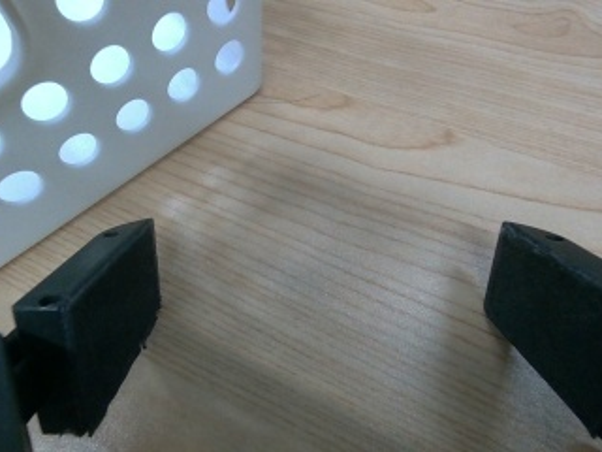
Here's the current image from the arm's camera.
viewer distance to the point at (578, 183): 4.7 inches
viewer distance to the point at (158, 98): 4.1 inches
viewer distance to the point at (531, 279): 3.0 inches
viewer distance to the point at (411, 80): 5.4 inches
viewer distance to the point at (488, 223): 4.5 inches
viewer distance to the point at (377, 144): 4.9 inches
